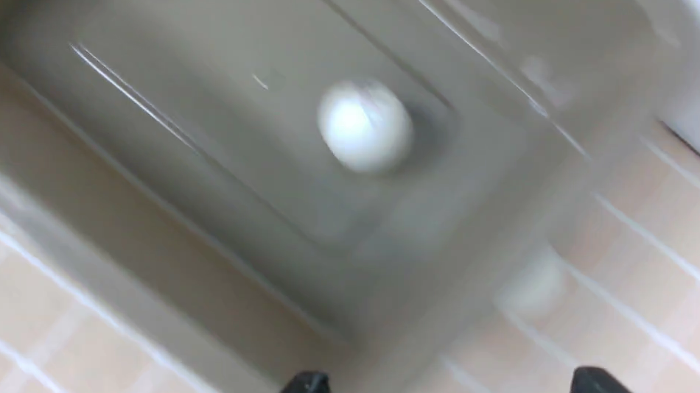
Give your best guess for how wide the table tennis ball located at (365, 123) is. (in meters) I'd say 0.044 meters.
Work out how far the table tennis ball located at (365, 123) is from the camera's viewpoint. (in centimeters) The depth is 29.5 centimeters.
